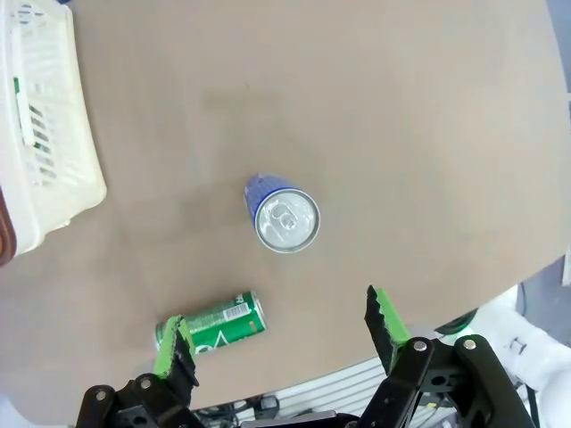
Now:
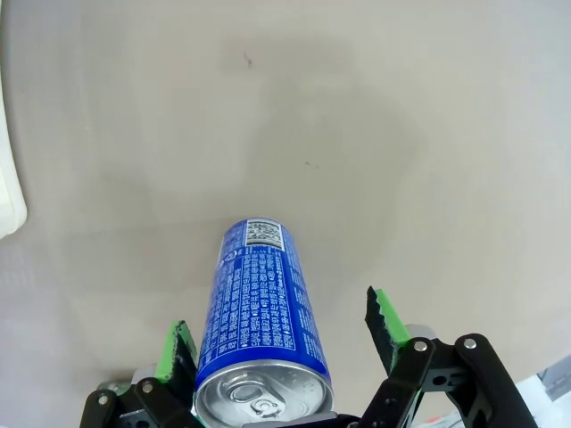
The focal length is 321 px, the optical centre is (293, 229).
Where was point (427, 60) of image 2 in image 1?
[348, 75]
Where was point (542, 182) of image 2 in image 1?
[447, 134]
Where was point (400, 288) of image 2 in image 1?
[362, 217]
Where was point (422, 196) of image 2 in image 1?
[361, 154]
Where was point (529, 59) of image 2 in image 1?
[417, 58]
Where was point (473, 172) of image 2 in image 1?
[391, 135]
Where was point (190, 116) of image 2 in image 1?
[221, 125]
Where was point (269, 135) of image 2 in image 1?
[267, 131]
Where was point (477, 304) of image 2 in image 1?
[423, 226]
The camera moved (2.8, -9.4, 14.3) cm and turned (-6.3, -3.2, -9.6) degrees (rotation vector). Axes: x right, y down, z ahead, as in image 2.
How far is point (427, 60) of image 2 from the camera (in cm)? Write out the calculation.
In image 1: (348, 75)
Lens distortion: too large to triangulate
Depth ≈ 19.1 cm
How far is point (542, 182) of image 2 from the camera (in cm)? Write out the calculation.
In image 1: (447, 134)
Lens distortion: too large to triangulate
Depth ≈ 24.0 cm
